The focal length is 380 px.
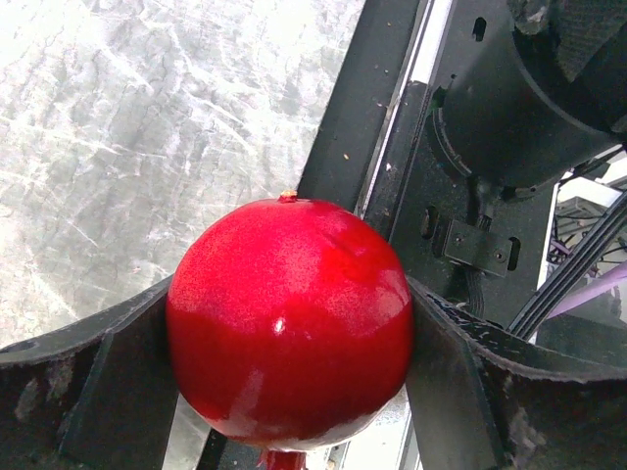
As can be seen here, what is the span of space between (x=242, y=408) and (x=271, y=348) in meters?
0.018

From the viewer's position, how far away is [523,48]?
12.4 cm

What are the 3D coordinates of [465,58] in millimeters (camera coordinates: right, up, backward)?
(79, 92, -195)

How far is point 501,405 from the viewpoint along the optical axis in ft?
0.229

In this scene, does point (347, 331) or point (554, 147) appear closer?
point (347, 331)

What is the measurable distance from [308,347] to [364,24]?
18.3 centimetres

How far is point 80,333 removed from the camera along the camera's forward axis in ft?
0.281

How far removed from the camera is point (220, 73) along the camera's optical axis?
0.180 meters

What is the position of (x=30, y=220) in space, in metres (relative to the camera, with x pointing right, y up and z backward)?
(-0.113, 0.007, -0.152)

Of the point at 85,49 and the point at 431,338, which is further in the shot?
the point at 85,49

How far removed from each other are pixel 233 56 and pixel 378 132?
0.263 feet

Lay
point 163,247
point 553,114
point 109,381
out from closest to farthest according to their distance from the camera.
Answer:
1. point 109,381
2. point 553,114
3. point 163,247

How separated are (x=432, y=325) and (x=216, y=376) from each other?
2.27 inches

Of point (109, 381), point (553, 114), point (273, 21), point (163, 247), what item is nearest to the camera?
point (109, 381)

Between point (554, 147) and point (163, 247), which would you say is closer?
point (554, 147)

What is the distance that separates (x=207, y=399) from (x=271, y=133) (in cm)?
12.0

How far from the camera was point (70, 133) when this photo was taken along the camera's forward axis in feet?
0.536

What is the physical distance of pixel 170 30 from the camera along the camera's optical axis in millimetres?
182

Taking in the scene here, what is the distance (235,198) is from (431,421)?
113 millimetres

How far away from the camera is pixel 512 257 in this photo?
0.169 meters

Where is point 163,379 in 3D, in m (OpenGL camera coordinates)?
(-0.045, -0.042, -0.114)

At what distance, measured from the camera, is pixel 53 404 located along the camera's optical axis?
0.222 ft

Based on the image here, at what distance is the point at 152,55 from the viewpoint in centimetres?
17.8
